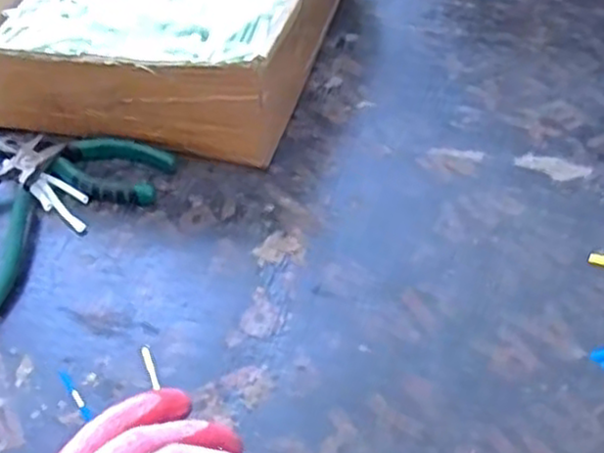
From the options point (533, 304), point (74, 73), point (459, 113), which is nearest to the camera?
point (533, 304)

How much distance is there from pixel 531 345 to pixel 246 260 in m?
0.171

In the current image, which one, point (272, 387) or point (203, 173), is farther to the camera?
point (203, 173)

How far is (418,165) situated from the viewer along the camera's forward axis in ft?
1.715

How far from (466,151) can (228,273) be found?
0.192m

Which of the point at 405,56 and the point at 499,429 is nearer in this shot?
the point at 499,429

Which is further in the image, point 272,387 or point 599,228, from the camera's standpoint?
point 599,228

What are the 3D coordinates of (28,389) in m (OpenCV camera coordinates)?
(-0.153, 0.092, 0.410)

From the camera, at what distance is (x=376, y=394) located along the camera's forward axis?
0.404m

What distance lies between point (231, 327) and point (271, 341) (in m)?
0.026

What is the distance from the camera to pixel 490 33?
62.9 centimetres

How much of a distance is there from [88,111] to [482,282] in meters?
0.292

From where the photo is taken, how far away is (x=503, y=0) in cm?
65.9

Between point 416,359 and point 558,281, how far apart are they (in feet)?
0.321

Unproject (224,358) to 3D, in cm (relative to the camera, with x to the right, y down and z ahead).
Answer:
(-4.4, 7.4, 42.0)

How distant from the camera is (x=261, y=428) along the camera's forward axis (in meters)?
0.389

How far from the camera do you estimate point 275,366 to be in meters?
0.416

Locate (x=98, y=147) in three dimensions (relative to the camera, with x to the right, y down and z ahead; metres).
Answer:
(-0.150, -0.058, 0.532)

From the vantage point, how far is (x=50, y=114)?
1.754 feet

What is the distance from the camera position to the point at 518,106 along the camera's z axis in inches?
22.13

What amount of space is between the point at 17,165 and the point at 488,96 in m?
0.351

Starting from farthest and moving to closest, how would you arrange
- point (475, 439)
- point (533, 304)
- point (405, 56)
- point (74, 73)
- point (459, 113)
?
point (405, 56) → point (459, 113) → point (74, 73) → point (533, 304) → point (475, 439)

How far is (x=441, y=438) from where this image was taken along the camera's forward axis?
38.5cm
